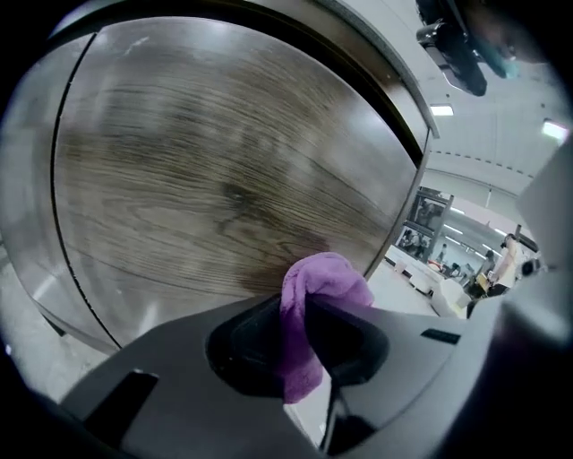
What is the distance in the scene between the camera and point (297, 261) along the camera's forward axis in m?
0.118

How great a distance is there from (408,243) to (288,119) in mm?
3929

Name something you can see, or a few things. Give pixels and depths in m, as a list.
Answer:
- purple cloth [322, 274]: 0.101 m
- wood-grain cabinet door [216, 170]: 0.071 m

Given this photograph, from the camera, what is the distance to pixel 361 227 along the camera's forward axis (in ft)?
0.428

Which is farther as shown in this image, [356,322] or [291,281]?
[291,281]

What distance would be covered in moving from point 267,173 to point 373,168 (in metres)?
0.097

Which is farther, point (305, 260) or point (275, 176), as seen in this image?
point (305, 260)

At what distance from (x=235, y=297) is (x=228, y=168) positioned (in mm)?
109

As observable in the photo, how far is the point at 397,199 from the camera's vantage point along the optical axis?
136 millimetres

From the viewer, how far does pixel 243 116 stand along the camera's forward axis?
6.3 cm

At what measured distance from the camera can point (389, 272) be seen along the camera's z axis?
6.911 ft

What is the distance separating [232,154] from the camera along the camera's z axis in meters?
0.071

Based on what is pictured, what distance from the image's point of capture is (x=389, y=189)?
0.407 ft

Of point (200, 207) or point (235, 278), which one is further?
point (235, 278)

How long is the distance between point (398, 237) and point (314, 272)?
393.6cm

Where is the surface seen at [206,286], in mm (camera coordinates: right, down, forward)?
(-71, 49, 100)

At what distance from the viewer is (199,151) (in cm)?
6.3

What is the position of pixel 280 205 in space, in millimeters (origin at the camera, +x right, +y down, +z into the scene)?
(-6, -16, 94)
